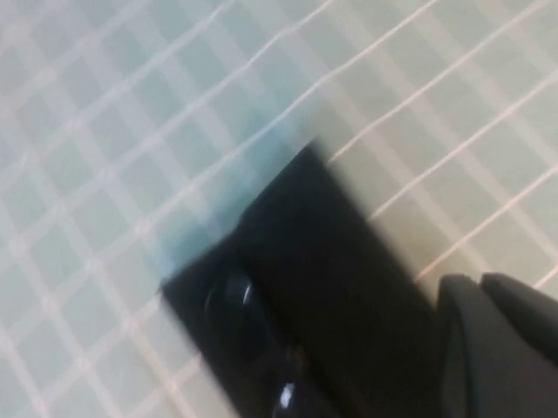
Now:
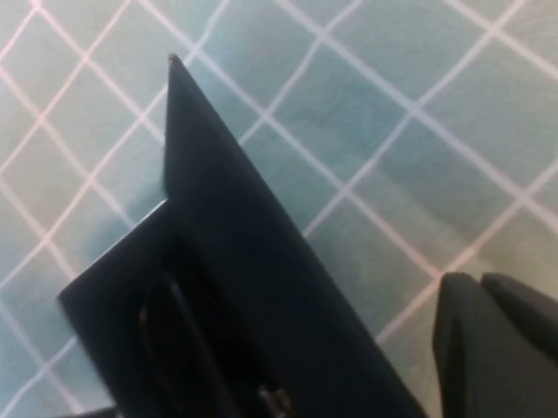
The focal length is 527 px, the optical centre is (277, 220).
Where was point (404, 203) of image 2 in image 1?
[408, 234]
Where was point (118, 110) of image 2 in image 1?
[223, 143]
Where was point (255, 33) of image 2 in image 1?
[328, 116]
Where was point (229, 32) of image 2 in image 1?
[311, 111]
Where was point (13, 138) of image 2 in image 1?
[133, 144]
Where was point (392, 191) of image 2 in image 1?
[402, 226]
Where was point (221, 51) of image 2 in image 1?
[303, 122]
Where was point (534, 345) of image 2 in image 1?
on the gripper
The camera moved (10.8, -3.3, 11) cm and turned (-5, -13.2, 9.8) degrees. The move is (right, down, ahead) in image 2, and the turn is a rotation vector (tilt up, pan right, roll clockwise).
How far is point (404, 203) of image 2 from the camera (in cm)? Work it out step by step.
In image 1: (408, 234)
Lens distortion: small
With the camera's turn undone = (408, 234) rotated by (5, 13.2, -9.8) degrees = (544, 151)
Parallax in x = 544 − 404 = 140 px
Pixels from centre = 544 − 277 = 267 px
Depth = (focal length × move right − pixels from centre × move ahead) / parallax = (527 × 10.8 − 267 × 11) / 140 = (5691.6 − 2937) / 140 = 2754.6 / 140 = 19.7 cm
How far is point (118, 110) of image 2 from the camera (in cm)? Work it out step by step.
In image 1: (223, 143)
Lens distortion: small
With the camera's turn undone = (223, 143) rotated by (5, 13.2, -9.8) degrees = (328, 95)
Parallax in x = 328 − 118 = 210 px
Pixels from centre = 328 − 277 = 51 px
Depth = (focal length × move right − pixels from centre × move ahead) / parallax = (527 × 10.8 − 51 × 11) / 210 = (5691.6 − 561) / 210 = 5130.6 / 210 = 24.4 cm
